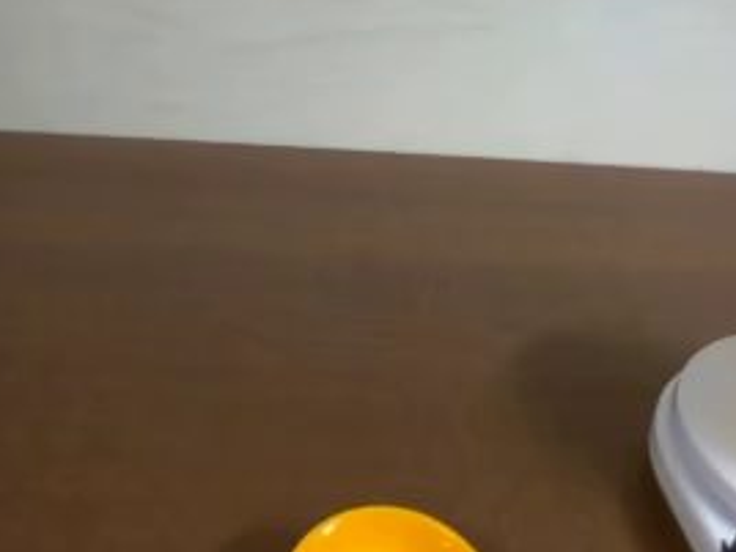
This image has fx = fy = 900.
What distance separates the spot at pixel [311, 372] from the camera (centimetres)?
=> 40.7 cm
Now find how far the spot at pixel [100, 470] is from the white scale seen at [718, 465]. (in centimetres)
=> 22.8 cm
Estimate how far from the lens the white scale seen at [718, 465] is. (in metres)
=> 0.329 m
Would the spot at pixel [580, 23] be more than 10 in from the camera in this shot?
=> yep
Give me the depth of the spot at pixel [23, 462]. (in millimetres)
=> 336 mm
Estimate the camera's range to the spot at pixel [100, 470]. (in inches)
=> 13.3 in
